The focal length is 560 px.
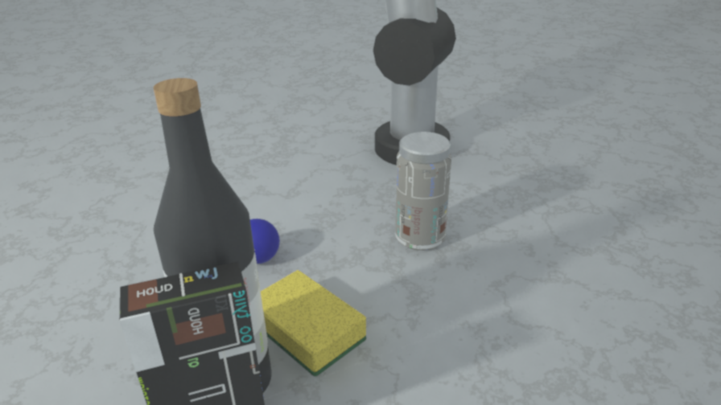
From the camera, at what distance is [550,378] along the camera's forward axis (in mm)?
549

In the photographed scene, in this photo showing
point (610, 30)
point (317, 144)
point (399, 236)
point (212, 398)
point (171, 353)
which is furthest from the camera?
point (610, 30)

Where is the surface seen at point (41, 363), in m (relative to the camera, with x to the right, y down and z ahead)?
(-0.325, 0.164, 0.575)

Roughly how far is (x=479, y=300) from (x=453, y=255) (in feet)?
0.286

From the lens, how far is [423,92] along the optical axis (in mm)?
877

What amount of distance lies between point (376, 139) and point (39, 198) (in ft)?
1.734

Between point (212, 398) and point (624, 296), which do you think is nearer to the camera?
point (212, 398)

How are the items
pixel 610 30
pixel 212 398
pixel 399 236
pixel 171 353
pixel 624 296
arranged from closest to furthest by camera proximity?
pixel 171 353, pixel 212 398, pixel 624 296, pixel 399 236, pixel 610 30

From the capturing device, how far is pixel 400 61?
841mm

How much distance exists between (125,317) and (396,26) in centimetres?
58.6

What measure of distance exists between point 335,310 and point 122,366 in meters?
0.222

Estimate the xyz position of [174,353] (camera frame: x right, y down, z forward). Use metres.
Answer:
(-0.135, 0.109, 0.410)

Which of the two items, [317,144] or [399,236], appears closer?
[399,236]

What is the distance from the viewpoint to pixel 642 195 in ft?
2.738

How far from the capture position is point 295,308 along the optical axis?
591mm

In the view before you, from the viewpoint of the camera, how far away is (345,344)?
570 mm

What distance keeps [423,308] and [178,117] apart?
360mm

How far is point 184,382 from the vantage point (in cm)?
42.7

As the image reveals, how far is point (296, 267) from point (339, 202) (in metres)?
0.160

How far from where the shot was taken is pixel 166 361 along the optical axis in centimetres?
41.1

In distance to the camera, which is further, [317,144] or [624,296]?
[317,144]

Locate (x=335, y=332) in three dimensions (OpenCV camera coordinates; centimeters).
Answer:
(-2.4, 12.9, 56.1)

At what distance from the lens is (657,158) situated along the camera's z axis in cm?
93.2
